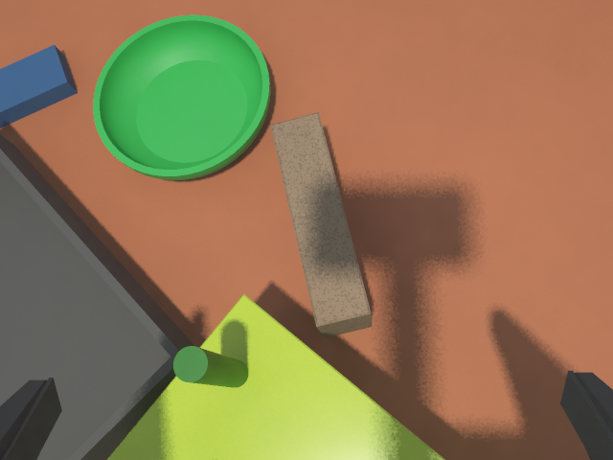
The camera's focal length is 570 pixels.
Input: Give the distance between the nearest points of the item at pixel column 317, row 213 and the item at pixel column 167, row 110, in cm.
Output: 1.2 centimeters.
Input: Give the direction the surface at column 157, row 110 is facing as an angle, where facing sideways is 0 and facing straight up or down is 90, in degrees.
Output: 90°.
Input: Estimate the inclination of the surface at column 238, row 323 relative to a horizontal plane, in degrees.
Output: 0°.
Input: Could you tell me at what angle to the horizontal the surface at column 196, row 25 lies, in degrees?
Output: 81°.
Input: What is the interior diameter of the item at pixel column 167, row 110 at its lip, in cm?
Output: 7.4 centimeters.
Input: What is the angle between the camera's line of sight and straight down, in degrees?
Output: 18°.
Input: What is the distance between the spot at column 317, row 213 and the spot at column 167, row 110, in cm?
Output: 10.5 centimeters.
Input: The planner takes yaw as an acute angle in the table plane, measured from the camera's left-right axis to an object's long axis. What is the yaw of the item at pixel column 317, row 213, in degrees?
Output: 77°.
